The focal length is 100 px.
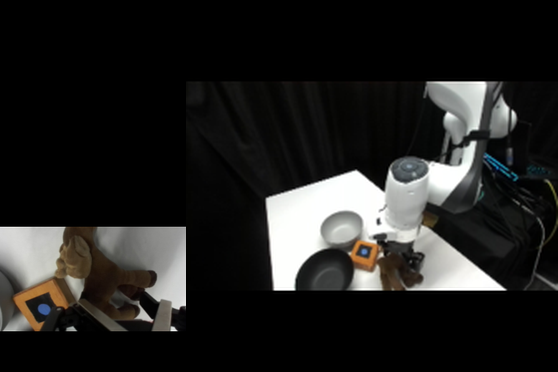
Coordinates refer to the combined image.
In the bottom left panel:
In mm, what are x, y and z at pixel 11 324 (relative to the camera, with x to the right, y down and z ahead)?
(-189, 103, 231)

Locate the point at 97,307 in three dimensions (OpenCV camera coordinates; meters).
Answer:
(0.006, 0.041, 0.151)

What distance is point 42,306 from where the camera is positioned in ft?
0.583

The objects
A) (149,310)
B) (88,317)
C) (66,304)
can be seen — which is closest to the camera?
(88,317)

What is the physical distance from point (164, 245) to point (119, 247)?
0.080 metres

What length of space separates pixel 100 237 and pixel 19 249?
15.3 cm

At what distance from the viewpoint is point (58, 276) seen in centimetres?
17.1

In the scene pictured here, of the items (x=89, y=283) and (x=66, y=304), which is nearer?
(x=89, y=283)

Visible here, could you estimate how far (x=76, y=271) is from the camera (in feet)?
0.474

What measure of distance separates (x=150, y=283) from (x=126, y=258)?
2.35 inches

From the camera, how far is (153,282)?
0.173 metres

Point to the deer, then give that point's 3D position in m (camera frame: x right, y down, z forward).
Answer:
(97, 271), at (0.006, -0.013, 0.146)

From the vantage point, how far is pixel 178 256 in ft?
0.603

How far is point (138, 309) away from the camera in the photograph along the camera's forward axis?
192 millimetres

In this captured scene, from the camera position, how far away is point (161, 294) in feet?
0.664

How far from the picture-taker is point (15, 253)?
0.190 meters

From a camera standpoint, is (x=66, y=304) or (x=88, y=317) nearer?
(x=88, y=317)

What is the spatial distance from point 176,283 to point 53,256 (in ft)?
0.797
